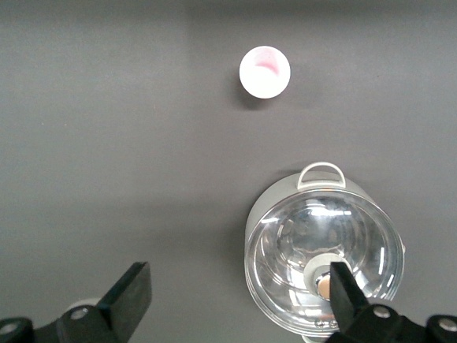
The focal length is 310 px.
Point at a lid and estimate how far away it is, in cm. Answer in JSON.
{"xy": [316, 227], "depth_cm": 56.8}
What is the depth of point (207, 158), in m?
0.565
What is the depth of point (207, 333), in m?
0.628
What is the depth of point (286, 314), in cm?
48.0
